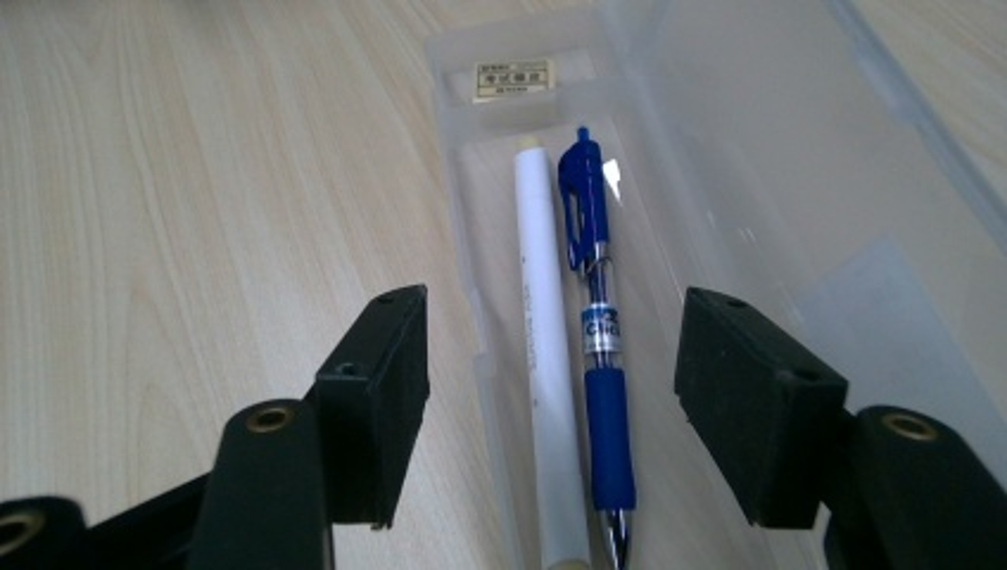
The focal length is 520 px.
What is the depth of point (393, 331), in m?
0.082
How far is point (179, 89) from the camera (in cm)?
23.7
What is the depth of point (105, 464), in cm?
16.5
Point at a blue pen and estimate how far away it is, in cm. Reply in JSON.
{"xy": [599, 345], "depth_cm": 15.5}
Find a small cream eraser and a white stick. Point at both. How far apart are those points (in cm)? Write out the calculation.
Small cream eraser: at (514, 79), depth ≈ 20.4 cm
White stick: at (545, 357), depth ≈ 15.6 cm
Difference across the image ≈ 10.3 cm
Depth difference = 20.4 - 15.6 = 4.8 cm
Total distance = √(difference across the image² + depth difference²) = √(10.3² + 4.8²) = 11.4 cm
